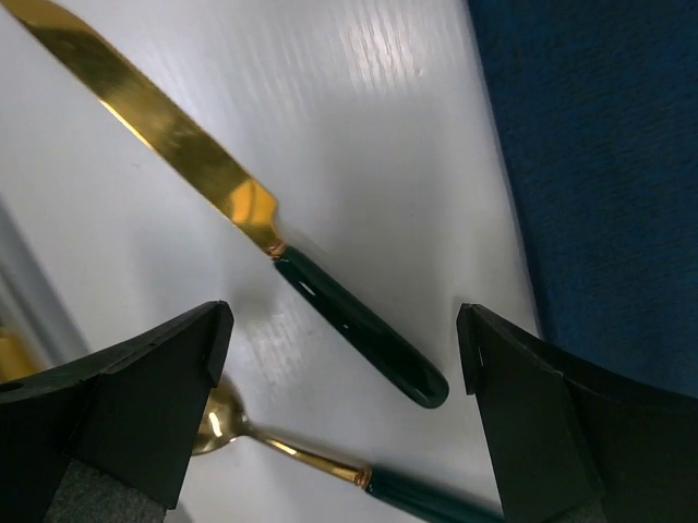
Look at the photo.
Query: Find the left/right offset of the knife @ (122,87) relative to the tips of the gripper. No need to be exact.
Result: Left by 7 cm
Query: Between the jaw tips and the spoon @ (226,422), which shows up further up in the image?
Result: The jaw tips
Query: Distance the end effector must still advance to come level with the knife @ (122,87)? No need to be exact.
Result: Approx. 5 cm
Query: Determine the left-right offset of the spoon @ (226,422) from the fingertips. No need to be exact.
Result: Left by 5 cm
